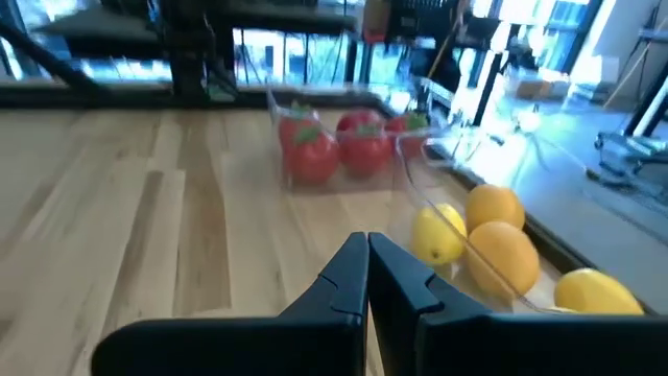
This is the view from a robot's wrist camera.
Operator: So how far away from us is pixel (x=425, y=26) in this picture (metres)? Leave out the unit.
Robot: 2.382
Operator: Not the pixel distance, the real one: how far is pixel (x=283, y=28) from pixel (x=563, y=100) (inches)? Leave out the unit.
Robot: 192.0
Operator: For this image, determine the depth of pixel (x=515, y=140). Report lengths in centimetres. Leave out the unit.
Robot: 320.7
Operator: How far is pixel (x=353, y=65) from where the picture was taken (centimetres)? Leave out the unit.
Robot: 285.5
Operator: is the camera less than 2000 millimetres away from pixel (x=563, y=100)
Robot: nope
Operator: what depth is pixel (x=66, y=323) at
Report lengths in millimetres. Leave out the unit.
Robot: 239
